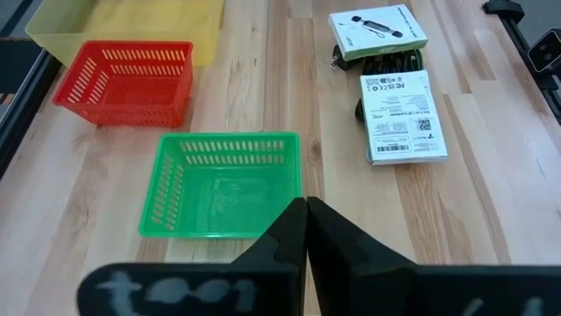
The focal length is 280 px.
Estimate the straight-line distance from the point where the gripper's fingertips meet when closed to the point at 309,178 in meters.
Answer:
0.24

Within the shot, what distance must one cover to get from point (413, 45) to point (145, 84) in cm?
38.7

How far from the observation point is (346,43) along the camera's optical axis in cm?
38.6

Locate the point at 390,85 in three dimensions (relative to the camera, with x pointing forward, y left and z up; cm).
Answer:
(35.5, -13.6, 9.5)

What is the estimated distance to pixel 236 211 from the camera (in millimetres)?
325

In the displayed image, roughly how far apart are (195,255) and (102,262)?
10.1 cm

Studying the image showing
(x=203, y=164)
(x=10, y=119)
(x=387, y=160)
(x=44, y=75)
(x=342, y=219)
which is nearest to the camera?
(x=342, y=219)

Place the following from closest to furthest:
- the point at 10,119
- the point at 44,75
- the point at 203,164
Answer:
the point at 203,164, the point at 10,119, the point at 44,75

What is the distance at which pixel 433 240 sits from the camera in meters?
0.31

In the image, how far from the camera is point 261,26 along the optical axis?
0.48 meters

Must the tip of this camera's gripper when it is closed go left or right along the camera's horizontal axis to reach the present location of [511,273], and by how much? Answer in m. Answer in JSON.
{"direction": "right", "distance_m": 0.019}

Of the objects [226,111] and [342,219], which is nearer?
[342,219]

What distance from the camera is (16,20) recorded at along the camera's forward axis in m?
1.85

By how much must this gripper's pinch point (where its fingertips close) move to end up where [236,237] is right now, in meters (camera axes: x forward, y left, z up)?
(0.156, 0.053, -0.052)

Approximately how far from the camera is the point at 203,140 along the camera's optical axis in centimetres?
31.2

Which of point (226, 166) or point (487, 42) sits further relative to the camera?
point (487, 42)

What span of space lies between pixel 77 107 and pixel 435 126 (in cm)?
42.3

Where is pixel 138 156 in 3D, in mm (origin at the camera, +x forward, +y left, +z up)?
(363, 185, 6)

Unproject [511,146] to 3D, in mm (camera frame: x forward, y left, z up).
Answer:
(362, -296, 19)

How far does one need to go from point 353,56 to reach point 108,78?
13.85 inches

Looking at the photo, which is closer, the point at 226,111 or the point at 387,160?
the point at 387,160

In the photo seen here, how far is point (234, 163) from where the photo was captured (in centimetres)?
34.6

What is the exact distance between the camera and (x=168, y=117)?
35.9 cm

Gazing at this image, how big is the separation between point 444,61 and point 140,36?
1.492 ft

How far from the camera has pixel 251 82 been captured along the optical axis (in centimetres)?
42.2

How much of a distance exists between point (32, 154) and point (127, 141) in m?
0.12

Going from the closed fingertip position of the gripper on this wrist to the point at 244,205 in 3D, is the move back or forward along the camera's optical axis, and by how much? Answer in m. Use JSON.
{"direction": "forward", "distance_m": 0.219}
